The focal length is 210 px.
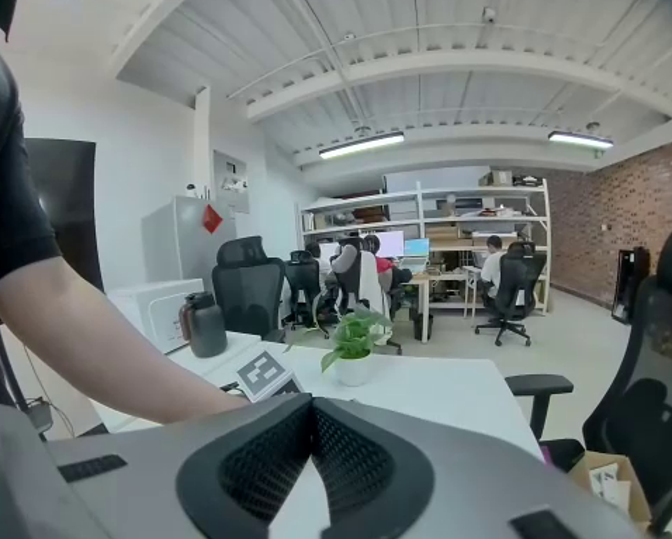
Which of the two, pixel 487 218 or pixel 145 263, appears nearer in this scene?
pixel 145 263

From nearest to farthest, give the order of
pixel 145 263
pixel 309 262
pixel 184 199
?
pixel 184 199, pixel 145 263, pixel 309 262

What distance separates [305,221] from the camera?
350.9 cm

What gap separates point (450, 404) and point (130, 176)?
2.165m

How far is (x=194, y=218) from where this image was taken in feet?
3.806

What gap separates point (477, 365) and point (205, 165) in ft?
7.494

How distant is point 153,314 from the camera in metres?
0.570

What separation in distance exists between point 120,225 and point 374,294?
2049 millimetres

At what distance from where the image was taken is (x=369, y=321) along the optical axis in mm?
470

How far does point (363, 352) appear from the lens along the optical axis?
0.479m

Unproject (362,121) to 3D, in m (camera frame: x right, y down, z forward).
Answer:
(0.333, -1.752, 2.294)

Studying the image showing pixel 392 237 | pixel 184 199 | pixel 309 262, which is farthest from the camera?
pixel 392 237

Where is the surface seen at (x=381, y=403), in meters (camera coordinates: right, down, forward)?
(0.105, 0.287, 0.408)

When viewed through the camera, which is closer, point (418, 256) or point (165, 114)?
point (165, 114)

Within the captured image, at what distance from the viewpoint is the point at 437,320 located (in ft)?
8.989

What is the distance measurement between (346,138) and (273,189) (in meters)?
1.448

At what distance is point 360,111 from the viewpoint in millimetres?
2159

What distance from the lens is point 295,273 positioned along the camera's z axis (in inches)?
94.57

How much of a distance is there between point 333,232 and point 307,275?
4.834 ft

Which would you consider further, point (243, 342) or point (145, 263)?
point (145, 263)

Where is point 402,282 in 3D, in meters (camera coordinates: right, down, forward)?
(0.655, 0.118, 2.051)

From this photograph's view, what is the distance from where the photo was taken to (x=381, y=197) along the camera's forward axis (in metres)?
3.066

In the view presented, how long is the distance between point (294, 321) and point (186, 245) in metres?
2.211
